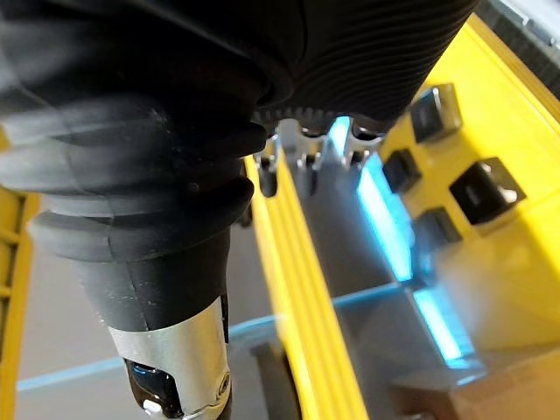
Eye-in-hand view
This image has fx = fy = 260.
Looking through the camera, pixel (x=472, y=232) is about 58.7 cm away.
Looking through the camera, pixel (x=169, y=320) is about 8.0 cm away.
Looking through the camera, pixel (x=440, y=218) is about 66.3 cm away.
Looking through the camera, pixel (x=500, y=178) is about 50.0 cm away.
